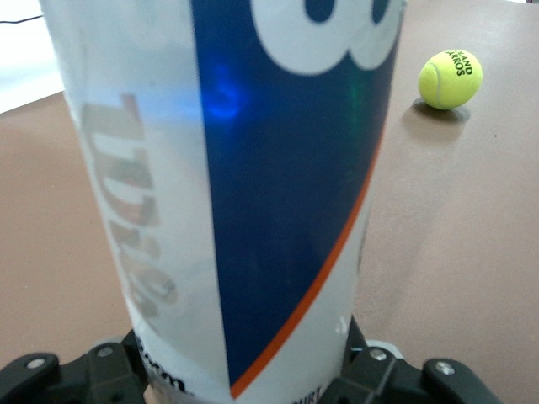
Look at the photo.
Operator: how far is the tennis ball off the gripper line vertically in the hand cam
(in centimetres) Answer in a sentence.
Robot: Nudge it 19.0 centimetres up.
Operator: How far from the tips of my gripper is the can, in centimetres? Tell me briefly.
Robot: 13.3 centimetres from the fingertips.
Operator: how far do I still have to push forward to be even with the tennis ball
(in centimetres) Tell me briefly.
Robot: About 21.6 centimetres, forward only.
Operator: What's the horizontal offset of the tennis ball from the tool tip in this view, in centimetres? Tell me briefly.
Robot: About 21.1 centimetres right, I think.
